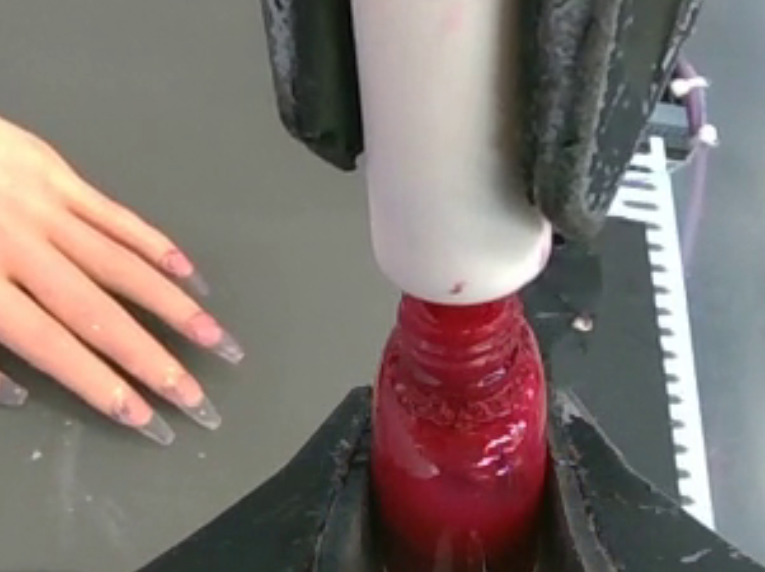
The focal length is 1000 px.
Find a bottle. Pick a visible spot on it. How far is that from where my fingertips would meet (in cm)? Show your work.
Where the fingertips would meet: pixel (461, 412), depth ≈ 14.9 cm
Bottle: pixel (461, 423), depth ≈ 10.1 cm
Ahead = object depth - fingertip depth = 10.1 - 14.9 = -4.8 cm
Right of the fingertips ≈ 0.0 cm
Down from the fingertips ≈ -0.5 cm
Distance = sqrt(ahead^2 + right^2 + down^2) = sqrt((-4.8)^2 + 0.0^2 + (-0.5)^2) = 4.8 cm
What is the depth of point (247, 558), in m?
0.086
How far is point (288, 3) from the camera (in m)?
0.076
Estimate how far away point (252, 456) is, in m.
0.374
